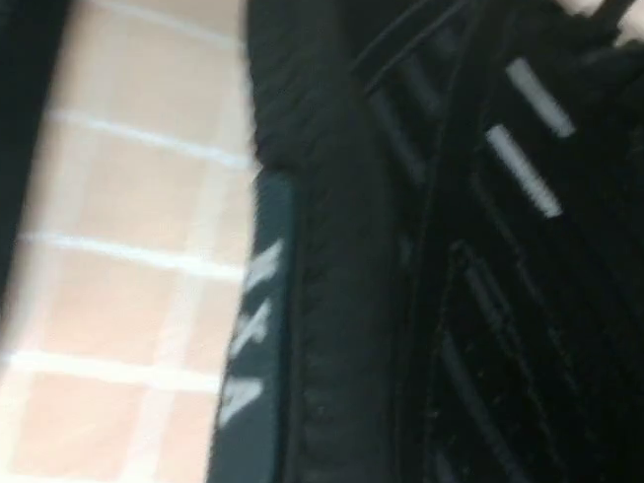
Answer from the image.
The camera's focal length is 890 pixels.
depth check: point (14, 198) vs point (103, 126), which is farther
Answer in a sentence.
Of point (14, 198) and point (103, 126), the one with the larger depth is point (103, 126).
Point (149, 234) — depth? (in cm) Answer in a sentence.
Looking through the camera, point (149, 234) is about 31.2 cm away.
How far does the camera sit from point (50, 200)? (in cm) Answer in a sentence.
The camera is separated from point (50, 200) by 29.7 cm.
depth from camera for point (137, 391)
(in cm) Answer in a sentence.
In this image, the depth of point (137, 391) is roughly 31.1 cm.
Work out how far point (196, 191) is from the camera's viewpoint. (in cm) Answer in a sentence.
Looking through the camera, point (196, 191) is about 31.9 cm away.
